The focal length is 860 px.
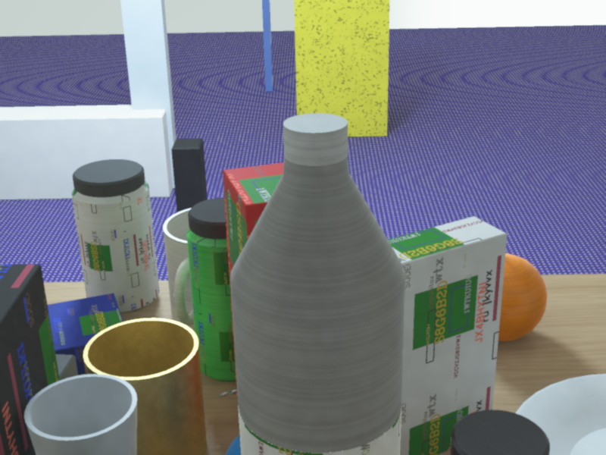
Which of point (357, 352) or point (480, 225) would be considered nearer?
point (357, 352)

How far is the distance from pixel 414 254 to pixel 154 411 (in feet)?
0.702

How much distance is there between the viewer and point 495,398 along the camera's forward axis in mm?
723

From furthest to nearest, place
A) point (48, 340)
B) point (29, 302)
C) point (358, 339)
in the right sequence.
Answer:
point (48, 340)
point (29, 302)
point (358, 339)

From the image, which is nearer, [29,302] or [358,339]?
[358,339]

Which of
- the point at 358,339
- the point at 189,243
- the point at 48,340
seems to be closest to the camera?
the point at 358,339

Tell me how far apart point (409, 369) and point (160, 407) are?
0.178 metres

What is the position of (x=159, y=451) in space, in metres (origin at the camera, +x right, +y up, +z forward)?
(-0.104, -0.162, 0.623)

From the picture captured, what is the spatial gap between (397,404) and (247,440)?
0.081 m

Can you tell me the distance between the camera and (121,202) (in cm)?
81.2

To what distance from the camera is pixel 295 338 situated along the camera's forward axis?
1.314 feet

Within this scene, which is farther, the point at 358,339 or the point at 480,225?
the point at 480,225

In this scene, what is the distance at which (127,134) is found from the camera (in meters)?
2.644

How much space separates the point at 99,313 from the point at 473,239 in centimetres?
37.9

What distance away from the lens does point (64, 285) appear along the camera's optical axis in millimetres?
923

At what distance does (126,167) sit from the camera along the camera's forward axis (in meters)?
0.839

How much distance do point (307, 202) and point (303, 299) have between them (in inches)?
1.77

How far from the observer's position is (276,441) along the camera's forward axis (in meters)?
0.431

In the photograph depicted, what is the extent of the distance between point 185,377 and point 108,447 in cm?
9.3

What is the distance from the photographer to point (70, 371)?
690mm

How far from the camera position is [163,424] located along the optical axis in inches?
24.22

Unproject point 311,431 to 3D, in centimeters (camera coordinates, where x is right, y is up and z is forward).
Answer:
(0.4, -9.9, 42.1)

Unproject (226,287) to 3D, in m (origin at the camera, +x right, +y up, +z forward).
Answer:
(-0.062, -0.049, 0.707)
